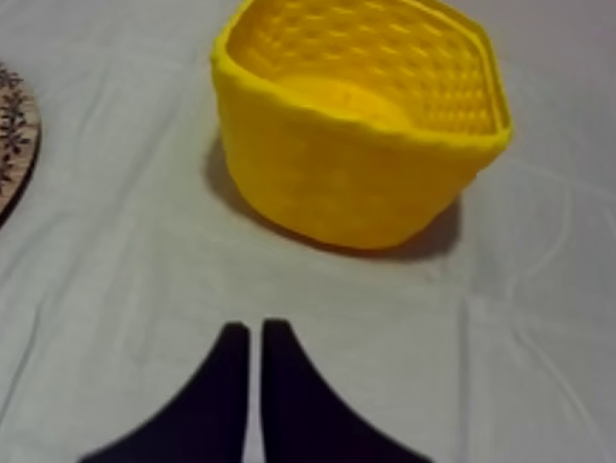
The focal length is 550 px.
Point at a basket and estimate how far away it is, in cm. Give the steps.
Position in the image: (388, 155)
Endpoints: (212, 48), (481, 167)
Span in the image = sqrt((481 - 212)^2 + (167 - 48)^2) = 294 px
Actual span: about 16.0 cm
Distance = focal length * actual span / span in the image = 550 * 16.0 / 294 = 29.9 cm
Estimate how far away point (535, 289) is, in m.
0.360
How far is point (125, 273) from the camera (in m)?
0.312
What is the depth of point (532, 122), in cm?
51.2
